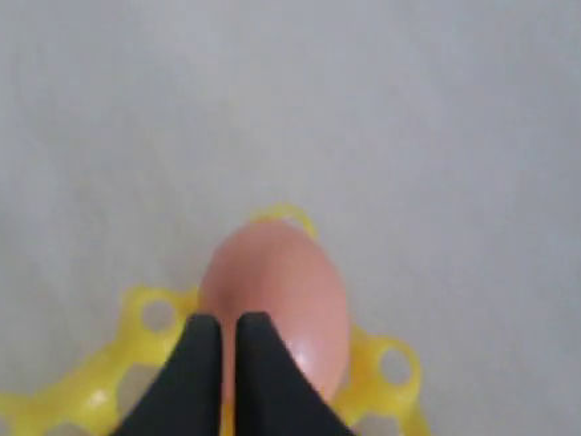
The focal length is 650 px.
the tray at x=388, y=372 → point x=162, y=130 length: 11.8 cm.
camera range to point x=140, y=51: 24.9 cm.
